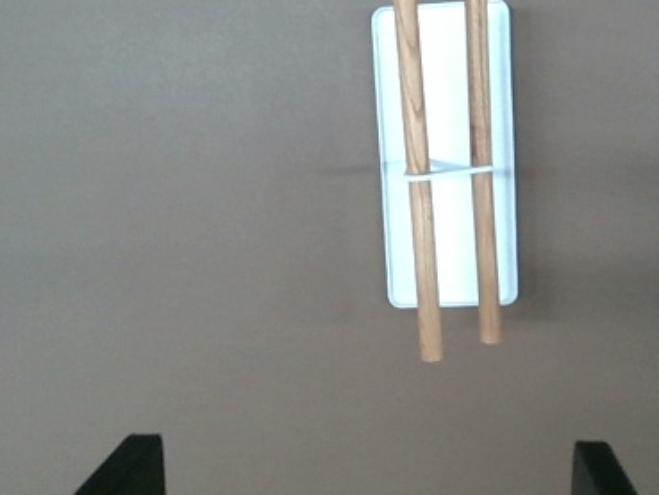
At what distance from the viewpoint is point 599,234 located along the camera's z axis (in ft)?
1.771

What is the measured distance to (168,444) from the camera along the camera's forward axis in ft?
2.124

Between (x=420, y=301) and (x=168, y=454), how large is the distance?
326mm

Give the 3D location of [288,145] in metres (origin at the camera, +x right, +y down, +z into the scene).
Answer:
(-0.032, -0.084, 0.572)

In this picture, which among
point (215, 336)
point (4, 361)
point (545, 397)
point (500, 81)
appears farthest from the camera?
point (4, 361)

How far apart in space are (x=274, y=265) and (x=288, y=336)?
6.3cm

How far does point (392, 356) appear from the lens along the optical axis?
59.3 centimetres

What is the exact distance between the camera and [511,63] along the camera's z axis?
527mm

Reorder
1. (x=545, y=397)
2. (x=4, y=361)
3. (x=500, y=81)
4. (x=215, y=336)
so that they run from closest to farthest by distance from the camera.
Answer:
(x=500, y=81), (x=545, y=397), (x=215, y=336), (x=4, y=361)

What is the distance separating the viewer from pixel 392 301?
57.7 cm

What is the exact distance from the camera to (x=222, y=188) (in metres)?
0.590

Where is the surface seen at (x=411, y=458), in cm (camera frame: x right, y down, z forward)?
(7.3, 18.4, 60.8)

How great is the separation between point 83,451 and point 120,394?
2.71 inches

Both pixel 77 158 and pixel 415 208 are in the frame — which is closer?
pixel 415 208

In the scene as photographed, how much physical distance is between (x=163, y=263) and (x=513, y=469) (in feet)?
1.147

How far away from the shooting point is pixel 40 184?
24.35 inches

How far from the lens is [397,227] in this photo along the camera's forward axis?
562 millimetres

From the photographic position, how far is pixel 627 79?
0.512 m

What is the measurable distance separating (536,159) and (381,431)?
269 mm

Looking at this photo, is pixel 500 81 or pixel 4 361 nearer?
pixel 500 81

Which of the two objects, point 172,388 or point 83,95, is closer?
point 83,95

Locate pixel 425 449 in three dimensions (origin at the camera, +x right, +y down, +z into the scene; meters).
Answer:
(0.085, 0.176, 0.604)

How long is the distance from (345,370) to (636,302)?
0.824 ft
